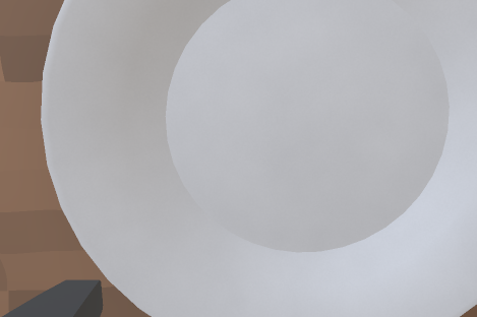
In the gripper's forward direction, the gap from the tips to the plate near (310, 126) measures 12 centimetres.
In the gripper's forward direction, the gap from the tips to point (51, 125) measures 10 centimetres.
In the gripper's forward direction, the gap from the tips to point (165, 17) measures 11 centimetres.
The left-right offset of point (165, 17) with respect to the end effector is 4 centimetres left.
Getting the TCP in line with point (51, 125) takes 9 centimetres left and 1 centimetre up.
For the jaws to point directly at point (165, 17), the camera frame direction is up.
